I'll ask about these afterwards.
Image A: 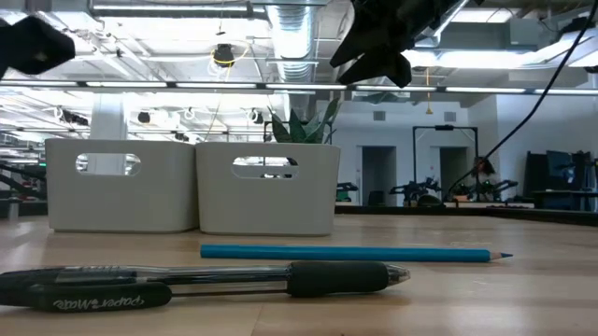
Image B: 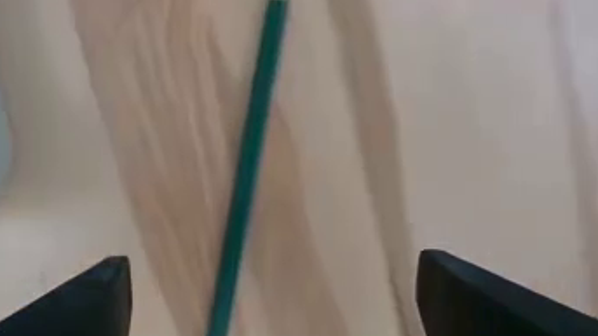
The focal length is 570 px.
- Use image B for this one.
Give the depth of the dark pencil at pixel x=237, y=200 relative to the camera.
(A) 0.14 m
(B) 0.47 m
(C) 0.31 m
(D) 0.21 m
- D
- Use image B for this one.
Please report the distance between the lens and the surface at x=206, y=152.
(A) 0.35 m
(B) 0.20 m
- B
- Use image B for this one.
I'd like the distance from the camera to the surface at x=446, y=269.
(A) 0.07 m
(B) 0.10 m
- B
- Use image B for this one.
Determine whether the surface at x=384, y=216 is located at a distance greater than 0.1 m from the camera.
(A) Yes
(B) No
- A
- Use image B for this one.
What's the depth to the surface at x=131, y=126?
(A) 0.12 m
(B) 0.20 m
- B
